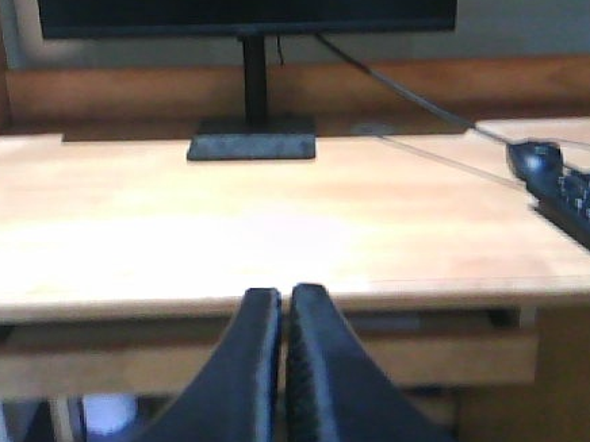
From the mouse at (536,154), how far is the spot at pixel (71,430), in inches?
About 37.2 inches
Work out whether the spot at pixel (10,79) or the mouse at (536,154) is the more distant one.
The spot at pixel (10,79)
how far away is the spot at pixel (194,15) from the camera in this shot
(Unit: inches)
About 33.1 inches
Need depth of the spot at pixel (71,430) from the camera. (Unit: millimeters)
About 1252 millimeters
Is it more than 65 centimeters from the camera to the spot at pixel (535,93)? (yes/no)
Yes
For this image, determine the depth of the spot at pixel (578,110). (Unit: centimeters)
About 103.1 centimeters
